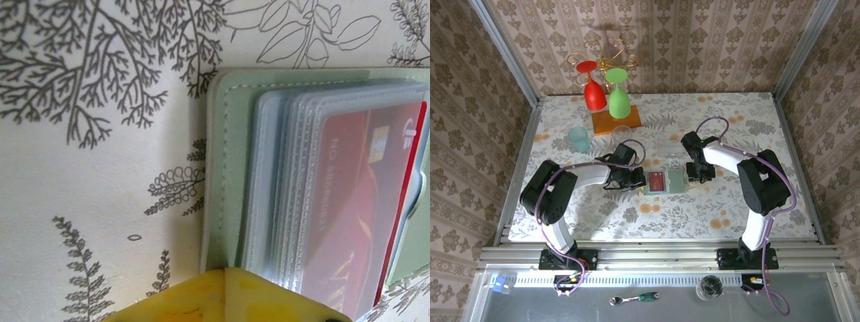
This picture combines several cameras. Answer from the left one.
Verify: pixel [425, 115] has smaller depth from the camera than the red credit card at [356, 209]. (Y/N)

N

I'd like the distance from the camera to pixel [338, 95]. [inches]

3.3 inches

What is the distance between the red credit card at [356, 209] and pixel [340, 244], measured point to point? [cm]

1.3 centimeters

